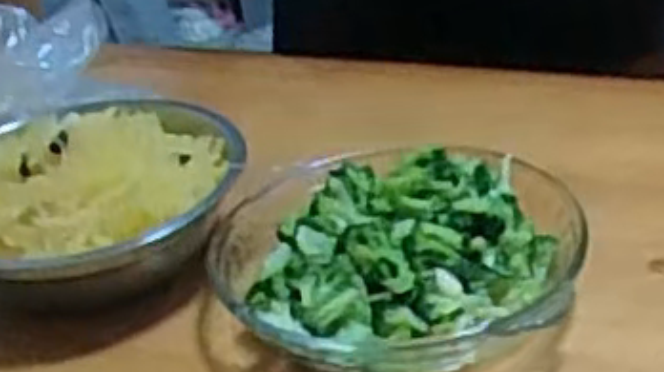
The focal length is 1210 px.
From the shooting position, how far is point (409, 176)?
651mm

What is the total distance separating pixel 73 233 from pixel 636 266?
0.989ft

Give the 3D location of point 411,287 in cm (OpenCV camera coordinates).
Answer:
(3.9, 5.0, 59.3)

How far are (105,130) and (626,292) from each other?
1.036ft

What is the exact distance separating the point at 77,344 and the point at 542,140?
0.319 metres

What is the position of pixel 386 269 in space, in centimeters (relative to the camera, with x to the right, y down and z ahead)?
(2.7, 4.2, 59.7)

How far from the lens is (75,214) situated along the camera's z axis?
0.658 m

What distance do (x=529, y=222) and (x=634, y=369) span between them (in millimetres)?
121

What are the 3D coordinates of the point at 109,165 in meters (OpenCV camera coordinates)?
(-0.124, -0.011, 0.683)

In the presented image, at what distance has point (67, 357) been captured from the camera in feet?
2.128

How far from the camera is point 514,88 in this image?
85.6 centimetres

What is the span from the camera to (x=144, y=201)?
2.162 feet

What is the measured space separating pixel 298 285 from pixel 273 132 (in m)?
0.268

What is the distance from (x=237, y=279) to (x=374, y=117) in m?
0.247

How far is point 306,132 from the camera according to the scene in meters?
0.849

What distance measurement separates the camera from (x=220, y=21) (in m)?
2.538

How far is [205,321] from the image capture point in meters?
0.643

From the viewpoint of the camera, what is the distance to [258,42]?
233.3 cm
